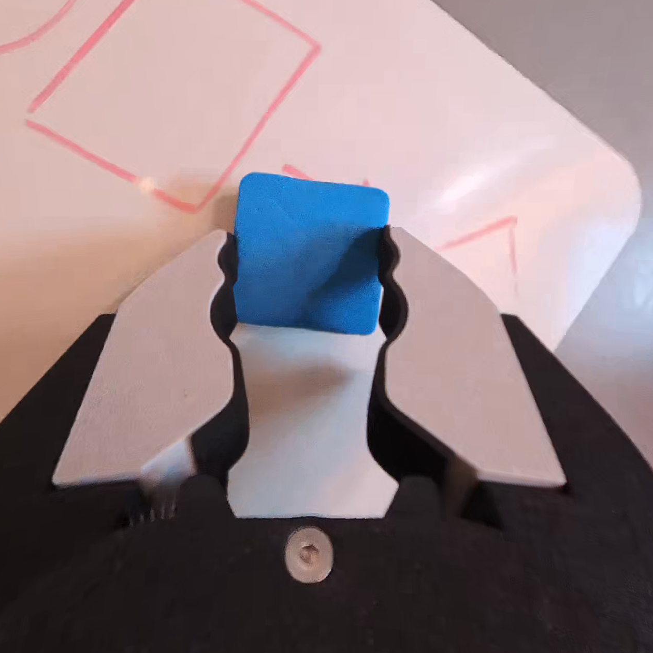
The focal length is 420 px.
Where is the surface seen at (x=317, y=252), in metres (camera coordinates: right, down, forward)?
(-0.004, -0.026, 0.132)

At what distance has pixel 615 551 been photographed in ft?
0.20

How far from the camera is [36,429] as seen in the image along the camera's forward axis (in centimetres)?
6.9

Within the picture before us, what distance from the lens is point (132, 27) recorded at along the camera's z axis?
0.440ft

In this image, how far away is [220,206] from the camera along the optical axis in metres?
0.15

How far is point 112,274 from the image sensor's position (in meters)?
0.15

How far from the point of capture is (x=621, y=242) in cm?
17.2

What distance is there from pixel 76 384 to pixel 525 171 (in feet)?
0.55

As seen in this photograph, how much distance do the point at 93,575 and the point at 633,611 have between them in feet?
0.20

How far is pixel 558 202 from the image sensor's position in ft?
0.54

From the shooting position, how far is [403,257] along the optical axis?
0.364 ft

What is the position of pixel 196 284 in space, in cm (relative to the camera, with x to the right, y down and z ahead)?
(-3.2, -1.2, 10.0)

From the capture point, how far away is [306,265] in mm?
132

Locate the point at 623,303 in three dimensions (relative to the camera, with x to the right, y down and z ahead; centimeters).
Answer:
(12.0, -1.2, 17.6)

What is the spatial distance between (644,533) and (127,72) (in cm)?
18.2
